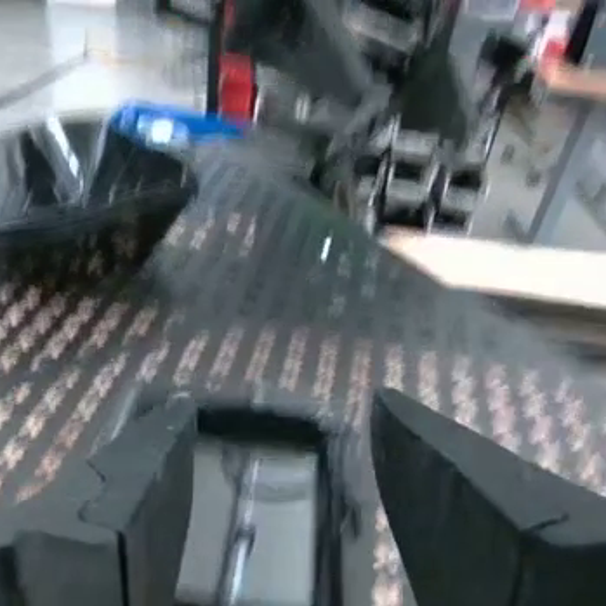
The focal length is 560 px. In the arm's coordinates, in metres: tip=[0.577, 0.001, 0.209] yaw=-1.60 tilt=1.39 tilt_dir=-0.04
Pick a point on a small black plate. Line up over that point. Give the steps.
Small black plate: pixel (256, 492)
Going straight down, the gripper lands at: (257, 557)
Gap right in the image ≈ 0.000 m
Gap up in the image ≈ 0.019 m
Image right, in the arm's axes = (cos(yaw), sin(yaw)) = (cos(-1.60), sin(-1.60)) = (-0.029, -1.000)
Image up, in the arm's axes = (-sin(yaw), cos(yaw)) = (1.000, -0.029)
Move = gap right × image right + gap up × image up = 0.000 × (-0.029, -1.000) + 0.019 × (1.000, -0.029) = (0.019, -0.001) m
Goal = tip + move = (0.577, 0.001) + (0.019, -0.001) = (0.596, 0.000) m
Length of the move = √(0.019² + (-0.001)²) = 0.019 m
Lined up before moving (within 0.02 m)? 0.019 < 0.02, so yes
